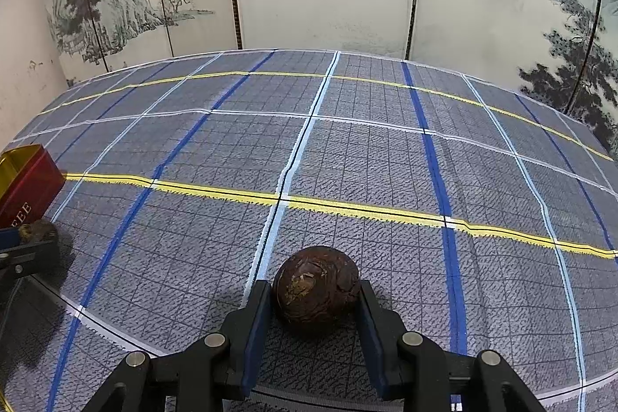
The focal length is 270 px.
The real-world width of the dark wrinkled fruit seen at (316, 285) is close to 3.8 centimetres.
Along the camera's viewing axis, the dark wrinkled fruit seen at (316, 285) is 10.2 centimetres out.
